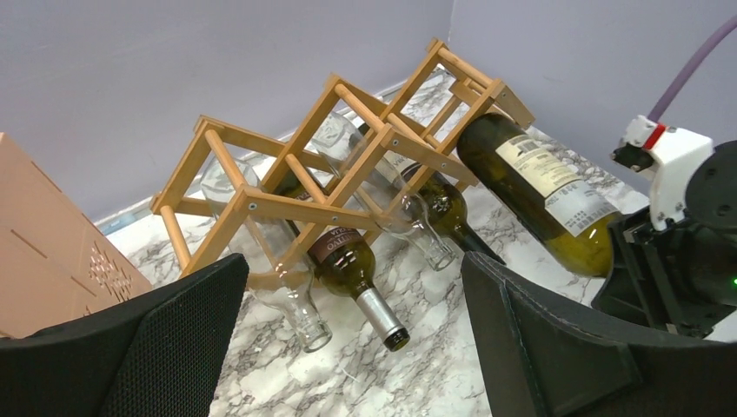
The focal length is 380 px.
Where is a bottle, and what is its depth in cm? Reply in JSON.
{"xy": [564, 212], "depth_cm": 35.7}
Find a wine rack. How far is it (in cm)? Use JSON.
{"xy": [400, 135], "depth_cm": 37.4}
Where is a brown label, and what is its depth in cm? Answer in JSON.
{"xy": [339, 236], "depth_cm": 44.0}
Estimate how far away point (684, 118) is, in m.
0.578
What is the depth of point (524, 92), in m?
0.780
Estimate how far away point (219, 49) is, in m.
0.552
